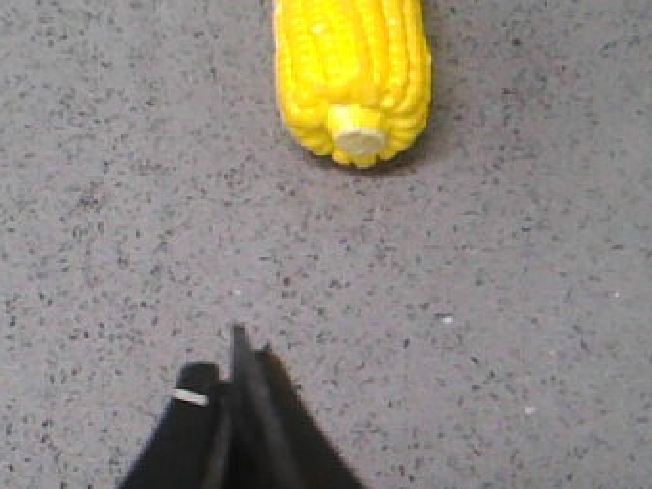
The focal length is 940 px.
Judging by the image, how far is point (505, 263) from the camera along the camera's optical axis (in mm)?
308

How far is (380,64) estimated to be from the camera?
290 mm

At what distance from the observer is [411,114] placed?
0.297 metres

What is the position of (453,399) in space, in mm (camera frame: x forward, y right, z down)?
(284, 36, 45)

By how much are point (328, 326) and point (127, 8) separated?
0.151 meters

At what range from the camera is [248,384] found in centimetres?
10.5

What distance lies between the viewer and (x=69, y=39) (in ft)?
1.126

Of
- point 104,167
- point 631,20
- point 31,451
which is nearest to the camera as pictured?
point 31,451

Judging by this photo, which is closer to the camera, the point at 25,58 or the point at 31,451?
the point at 31,451

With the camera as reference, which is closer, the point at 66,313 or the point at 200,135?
the point at 66,313

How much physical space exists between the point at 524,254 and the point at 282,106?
9.0cm

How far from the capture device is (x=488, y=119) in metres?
0.337

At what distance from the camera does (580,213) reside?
1.049 ft

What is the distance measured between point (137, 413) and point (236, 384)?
177mm

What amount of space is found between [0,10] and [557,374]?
0.237 meters

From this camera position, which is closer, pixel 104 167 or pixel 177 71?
pixel 104 167

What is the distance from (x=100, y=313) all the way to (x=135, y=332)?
0.042ft

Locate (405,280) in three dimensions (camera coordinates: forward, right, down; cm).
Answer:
(30.2, 2.5, 1.1)

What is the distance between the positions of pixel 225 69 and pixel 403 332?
0.388ft

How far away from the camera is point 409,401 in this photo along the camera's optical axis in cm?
28.3

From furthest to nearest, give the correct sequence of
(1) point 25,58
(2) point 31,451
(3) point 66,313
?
(1) point 25,58 → (3) point 66,313 → (2) point 31,451

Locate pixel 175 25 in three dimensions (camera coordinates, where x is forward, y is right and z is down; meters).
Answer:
(0.350, -0.057, -0.083)

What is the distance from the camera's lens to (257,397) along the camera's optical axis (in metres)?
0.101
